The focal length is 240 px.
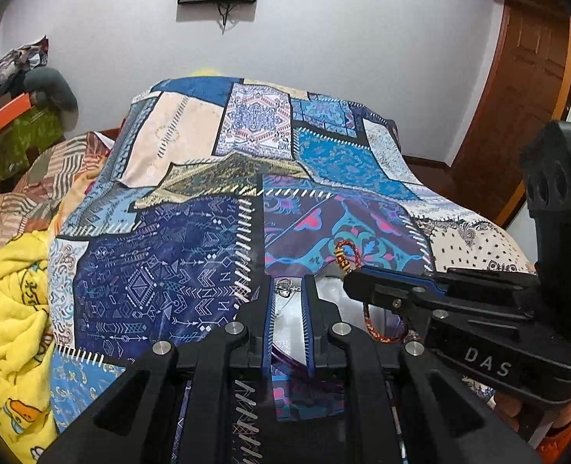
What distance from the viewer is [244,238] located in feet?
0.719

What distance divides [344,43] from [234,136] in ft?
3.694

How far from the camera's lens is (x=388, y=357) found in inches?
2.60

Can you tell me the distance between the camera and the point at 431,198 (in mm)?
456

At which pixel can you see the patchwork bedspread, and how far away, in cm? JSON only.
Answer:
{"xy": [172, 264], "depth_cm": 18.9}

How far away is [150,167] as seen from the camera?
1.188 ft

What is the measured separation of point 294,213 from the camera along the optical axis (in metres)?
0.248

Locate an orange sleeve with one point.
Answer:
(563,438)

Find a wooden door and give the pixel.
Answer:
(521, 90)

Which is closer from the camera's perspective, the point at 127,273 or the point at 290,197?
the point at 127,273

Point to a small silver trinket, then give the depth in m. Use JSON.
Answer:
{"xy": [285, 286], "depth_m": 0.182}

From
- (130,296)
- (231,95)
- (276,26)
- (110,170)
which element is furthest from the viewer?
(276,26)

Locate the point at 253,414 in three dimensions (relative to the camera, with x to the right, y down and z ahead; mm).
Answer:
(-21, 120, 121)

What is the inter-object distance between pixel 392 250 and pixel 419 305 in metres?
0.151

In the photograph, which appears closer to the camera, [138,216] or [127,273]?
[127,273]

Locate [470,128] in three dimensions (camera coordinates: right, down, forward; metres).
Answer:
(1.619, -0.889, 1.455)

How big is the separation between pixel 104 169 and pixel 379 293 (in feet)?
1.603

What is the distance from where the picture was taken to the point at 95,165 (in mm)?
581

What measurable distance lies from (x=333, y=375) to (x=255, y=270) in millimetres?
141

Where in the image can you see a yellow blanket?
(14,303)

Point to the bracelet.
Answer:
[341, 256]

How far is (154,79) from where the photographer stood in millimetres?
978

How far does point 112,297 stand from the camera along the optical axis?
0.164 m
